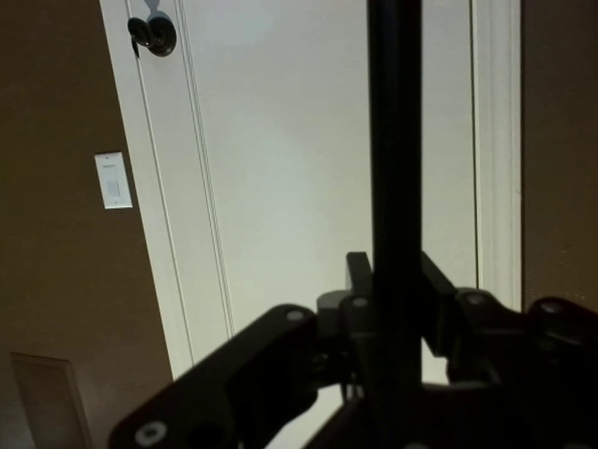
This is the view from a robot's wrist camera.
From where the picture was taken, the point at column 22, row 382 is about 49.9 inches away.
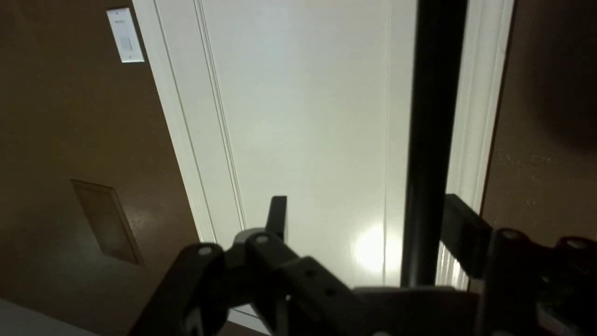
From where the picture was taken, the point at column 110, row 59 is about 33.6 inches away.
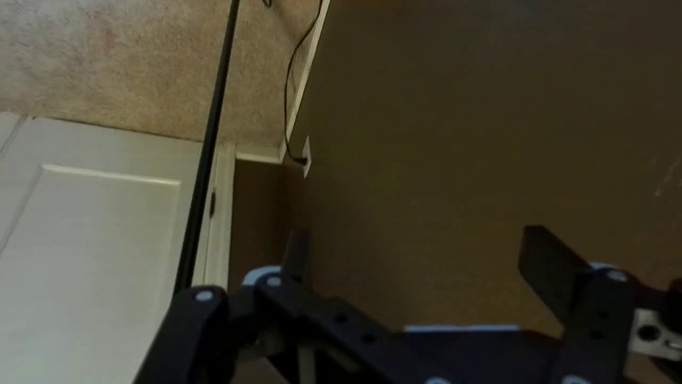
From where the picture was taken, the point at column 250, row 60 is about 47.7 inches away.
